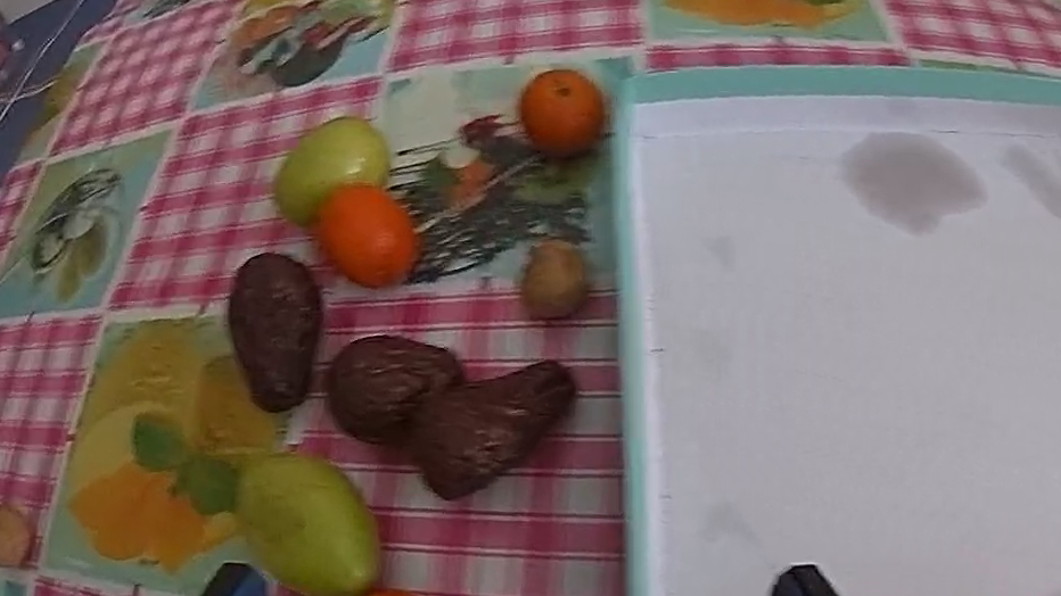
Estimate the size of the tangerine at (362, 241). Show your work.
True span ≈ 3.2 cm
Opposite edges: (336, 268), (400, 204)
Span in the image = √((400 − 336)² + (268 − 204)²) = 91 px
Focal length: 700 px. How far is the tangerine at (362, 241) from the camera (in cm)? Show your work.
Distance from the camera = focal length × true span ÷ span in the image = 700 × 3.2 ÷ 91 = 24.6 cm
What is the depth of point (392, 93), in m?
0.308
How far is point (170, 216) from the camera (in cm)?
31.1
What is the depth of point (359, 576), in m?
0.191
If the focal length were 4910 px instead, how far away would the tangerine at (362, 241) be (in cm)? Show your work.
Distance from the camera = focal length × true span ÷ span in the image = 4910 × 3.2 ÷ 91 = 172.7 cm
